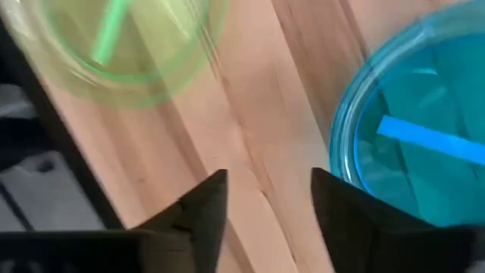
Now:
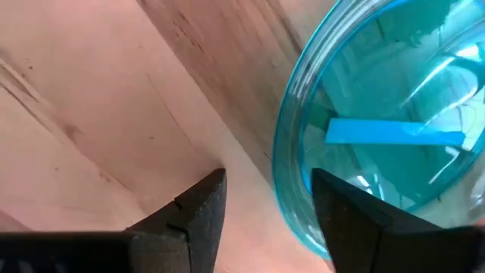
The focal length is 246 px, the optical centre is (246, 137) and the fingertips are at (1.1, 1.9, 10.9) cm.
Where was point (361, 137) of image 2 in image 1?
[408, 136]
